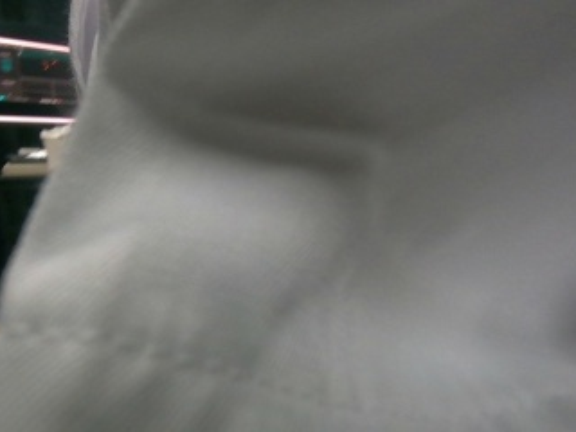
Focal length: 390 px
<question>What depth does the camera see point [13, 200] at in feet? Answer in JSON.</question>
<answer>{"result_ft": 5.0}</answer>
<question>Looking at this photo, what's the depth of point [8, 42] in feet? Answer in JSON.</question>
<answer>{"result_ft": 4.9}</answer>
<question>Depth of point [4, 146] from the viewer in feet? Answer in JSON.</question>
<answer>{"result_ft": 5.2}</answer>
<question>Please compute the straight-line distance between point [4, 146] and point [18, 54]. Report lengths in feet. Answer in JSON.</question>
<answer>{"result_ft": 1.3}</answer>
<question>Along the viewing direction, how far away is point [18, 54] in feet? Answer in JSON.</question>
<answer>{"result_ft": 5.0}</answer>
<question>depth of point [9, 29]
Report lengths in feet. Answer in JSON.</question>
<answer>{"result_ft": 4.9}</answer>
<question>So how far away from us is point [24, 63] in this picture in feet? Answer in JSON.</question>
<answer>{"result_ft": 5.0}</answer>
